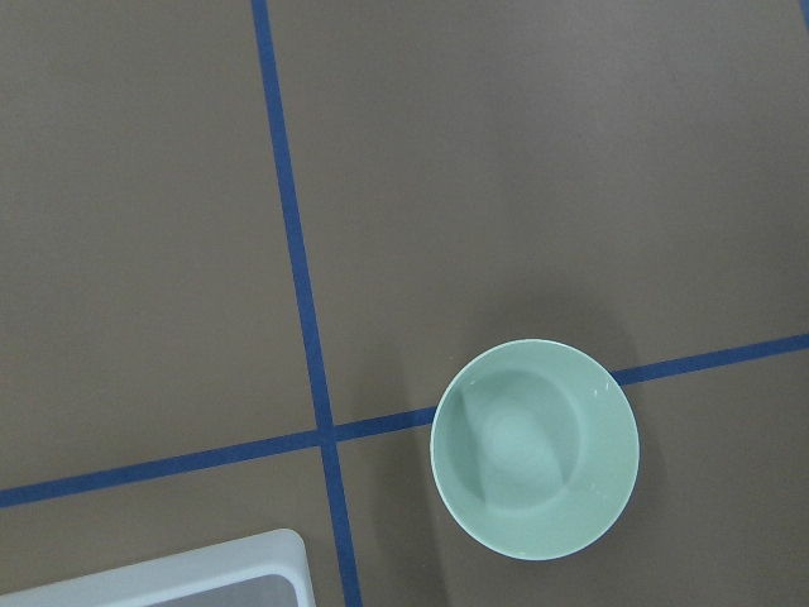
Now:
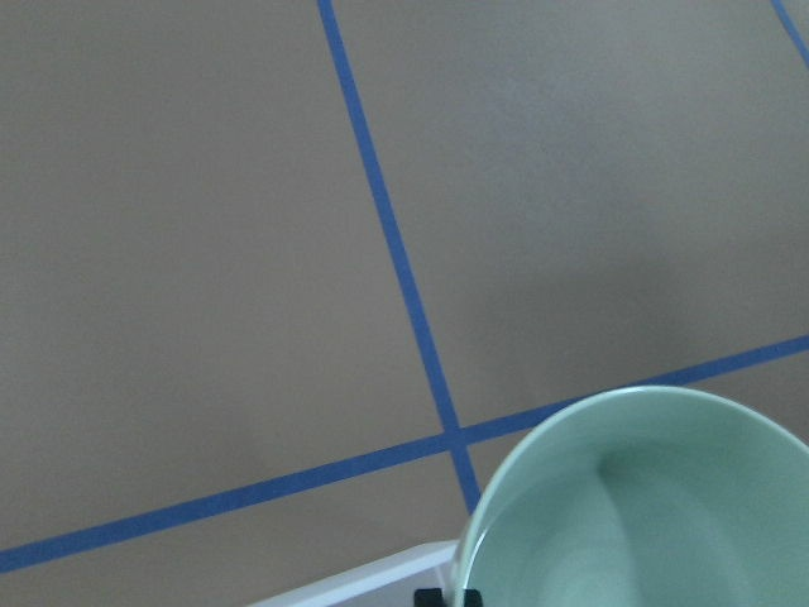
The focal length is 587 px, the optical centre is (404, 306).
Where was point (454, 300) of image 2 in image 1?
[343, 303]
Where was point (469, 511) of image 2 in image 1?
[330, 502]
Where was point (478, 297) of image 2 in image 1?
[368, 301]
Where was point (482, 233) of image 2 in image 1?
[381, 235]
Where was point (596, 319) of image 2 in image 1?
[486, 327]
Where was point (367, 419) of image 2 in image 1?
[245, 413]
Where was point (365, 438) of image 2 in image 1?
[242, 430]
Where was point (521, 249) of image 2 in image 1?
[420, 253]
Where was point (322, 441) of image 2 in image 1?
[202, 431]
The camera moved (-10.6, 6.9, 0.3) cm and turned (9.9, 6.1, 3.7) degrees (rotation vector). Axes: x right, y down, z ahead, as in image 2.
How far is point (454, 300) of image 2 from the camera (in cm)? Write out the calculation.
Same point in image 1: (343, 303)
Lens distortion: small
With the camera's turn undone = (343, 303) rotated by (-9.9, -6.1, -3.7) degrees = (281, 412)
Parallax in x = 281 - 454 = -173 px
Pixels from centre = 281 - 404 = -123 px
Depth = (focal length * move right - pixels from centre * move ahead) / parallax = (587 * (-10.6) - (-123) * 0.3) / (-173) = (-6222.2 - (-36.9)) / (-173) = -6185.3 / (-173) = 35.8 cm
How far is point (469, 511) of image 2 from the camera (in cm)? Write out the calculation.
Same point in image 1: (330, 502)
Lens distortion: small
With the camera's turn undone = (330, 502) rotated by (-9.9, -6.1, -3.7) degrees = (274, 635)
Parallax in x = 274 - 469 = -195 px
Pixels from centre = 274 - 404 = -130 px
Depth = (focal length * move right - pixels from centre * move ahead) / parallax = (587 * (-10.6) - (-130) * 0.3) / (-195) = (-6222.2 - (-39)) / (-195) = -6183.2 / (-195) = 31.7 cm
